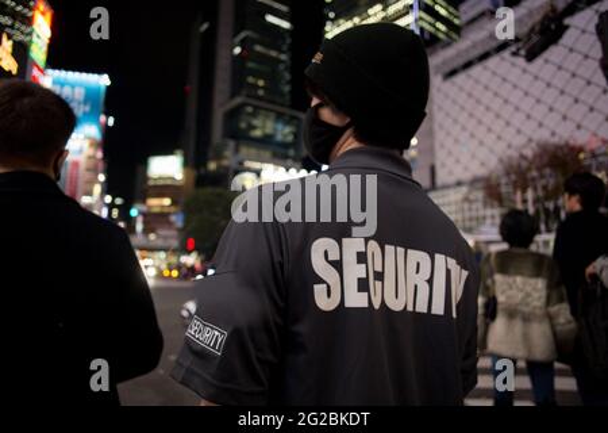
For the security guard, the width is 51 cm.
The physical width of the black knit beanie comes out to 23 cm.
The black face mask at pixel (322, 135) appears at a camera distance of 111 cm.
